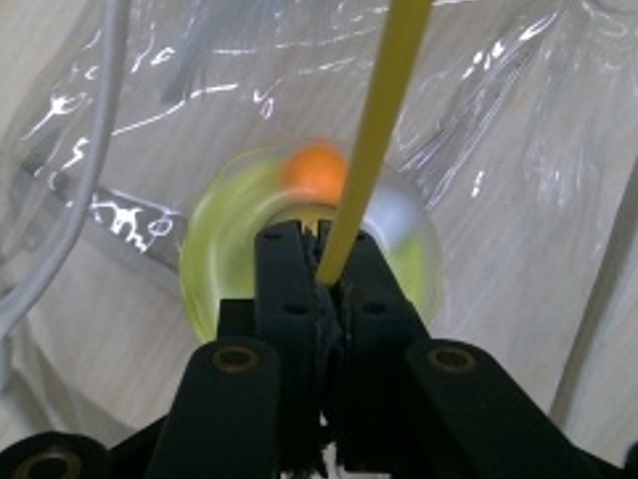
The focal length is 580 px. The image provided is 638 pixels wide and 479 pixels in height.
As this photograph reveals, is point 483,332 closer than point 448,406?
No

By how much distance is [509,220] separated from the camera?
1.003 ft

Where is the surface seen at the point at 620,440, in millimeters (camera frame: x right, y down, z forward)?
(154, 104, 312)

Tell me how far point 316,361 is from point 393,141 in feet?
0.743

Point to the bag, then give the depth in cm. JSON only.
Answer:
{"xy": [522, 146], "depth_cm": 30.5}

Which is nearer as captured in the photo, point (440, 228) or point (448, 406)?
point (448, 406)

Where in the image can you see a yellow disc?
(228,271)

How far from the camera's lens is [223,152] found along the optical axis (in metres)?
0.298

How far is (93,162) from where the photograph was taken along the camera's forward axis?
0.294 meters

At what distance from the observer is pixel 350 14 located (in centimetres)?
30.0

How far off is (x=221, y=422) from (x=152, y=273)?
247 millimetres

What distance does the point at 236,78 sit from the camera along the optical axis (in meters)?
0.298

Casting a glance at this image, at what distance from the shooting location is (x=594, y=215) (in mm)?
309

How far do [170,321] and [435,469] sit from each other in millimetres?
251

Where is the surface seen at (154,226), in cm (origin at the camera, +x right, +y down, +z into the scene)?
(-8.7, -0.7, 29.6)

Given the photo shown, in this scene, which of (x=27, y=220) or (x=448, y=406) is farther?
(x=27, y=220)

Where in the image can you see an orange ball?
[313, 168]

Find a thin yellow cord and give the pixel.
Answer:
(387, 96)

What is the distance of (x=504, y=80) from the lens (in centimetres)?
30.4

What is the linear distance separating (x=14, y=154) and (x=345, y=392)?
0.898 feet

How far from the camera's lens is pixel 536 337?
1.010 feet
